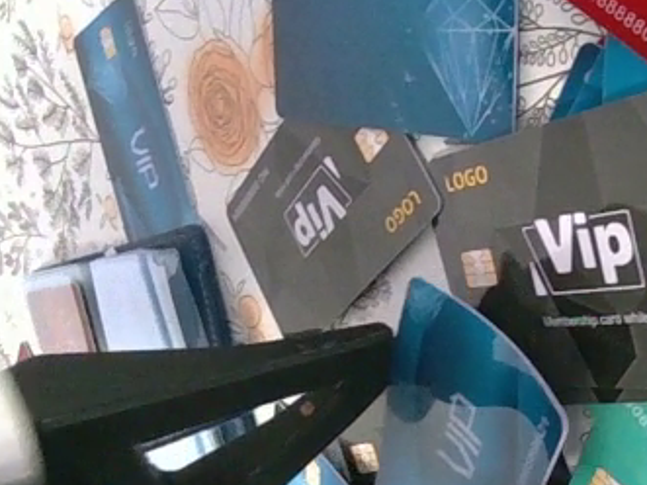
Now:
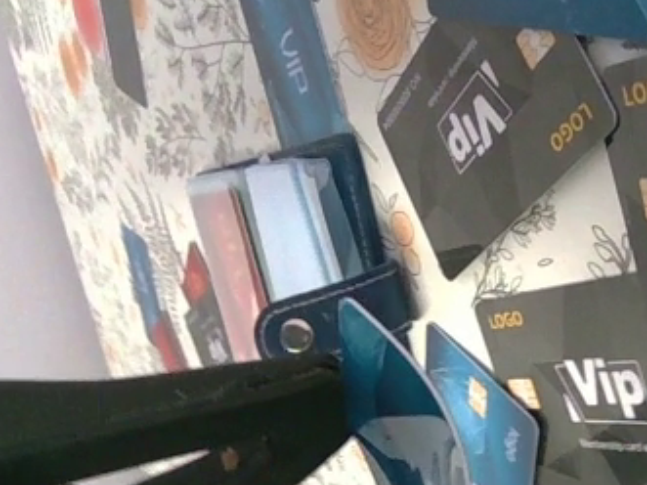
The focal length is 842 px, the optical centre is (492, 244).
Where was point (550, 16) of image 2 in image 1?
[383, 118]
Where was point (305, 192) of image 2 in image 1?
[155, 282]
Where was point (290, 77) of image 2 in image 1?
[139, 173]
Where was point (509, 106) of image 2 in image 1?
[349, 195]
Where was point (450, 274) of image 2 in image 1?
hidden
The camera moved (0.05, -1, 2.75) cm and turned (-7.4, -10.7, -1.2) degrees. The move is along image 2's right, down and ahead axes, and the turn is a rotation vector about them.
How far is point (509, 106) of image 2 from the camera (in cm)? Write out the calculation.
In image 1: (349, 195)
Lens distortion: small
Without the rotation = (349, 195) rotated by (7.4, 10.7, 1.2) degrees = (509, 84)
Disparity in y = 84 - 106 = -22 px
Pixels from centre = 84 - 244 = -160 px
Depth = (focal length * move down - pixels from centre * move ahead) / disparity = (842 * (-1) - (-160) * 2.75) / (-22) = (-842 - (-440)) / (-22) = -402 / (-22) = 18.3 cm
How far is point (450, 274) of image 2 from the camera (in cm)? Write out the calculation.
In image 1: hidden, so can't triangulate
Estimated depth ≈ 23.3 cm
